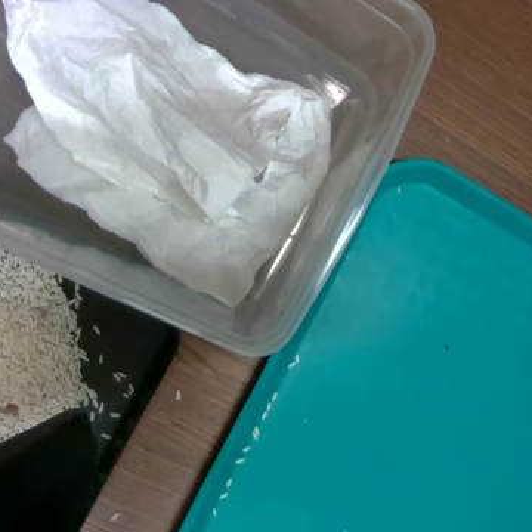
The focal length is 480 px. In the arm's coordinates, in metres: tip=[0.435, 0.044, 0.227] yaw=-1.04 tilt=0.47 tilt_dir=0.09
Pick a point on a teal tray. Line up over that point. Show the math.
Teal tray: at (441, 361)
Spot straight below the gripper: (263, 330)
Error right in the picture ~ 0.137 m
Error up in the picture ~ -0.042 m
Picture right, in the arm's axes = (cos(yaw), sin(yaw)) = (cos(-1.04), sin(-1.04)) = (0.506, -0.862)
Picture up, in the arm's axes = (-sin(yaw), cos(yaw)) = (0.862, 0.506)
Move = error right * picture right + error up * picture up = 0.137 * (0.506, -0.862) + (-0.042) * (0.862, 0.506) = (0.033, -0.139) m
Goal = tip + move = (0.435, 0.044) + (0.033, -0.139) = (0.468, -0.095) m
Length of the move = sqrt(0.033**2 + (-0.139)**2) = 0.143 m
Already lined up (within 0.02 m)? 0.143 >= 0.02, so no
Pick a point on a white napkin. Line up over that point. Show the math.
White napkin: at (175, 142)
Spot straight below the gripper: (263, 330)
Error right in the picture ~ -0.043 m
Error up in the picture ~ 0.093 m
Picture right, in the arm's axes = (cos(yaw), sin(yaw)) = (cos(-1.04), sin(-1.04)) = (0.506, -0.862)
Picture up, in the arm's axes = (-sin(yaw), cos(yaw)) = (0.862, 0.506)
Move = error right * picture right + error up * picture up = -0.043 * (0.506, -0.862) + 0.093 * (0.862, 0.506) = (0.058, 0.084) m
Goal = tip + move = (0.435, 0.044) + (0.058, 0.084) = (0.493, 0.128) m
Length of the move = sqrt(0.058**2 + 0.084**2) = 0.102 m
Already lined up (within 0.02 m)? 0.102 >= 0.02, so no
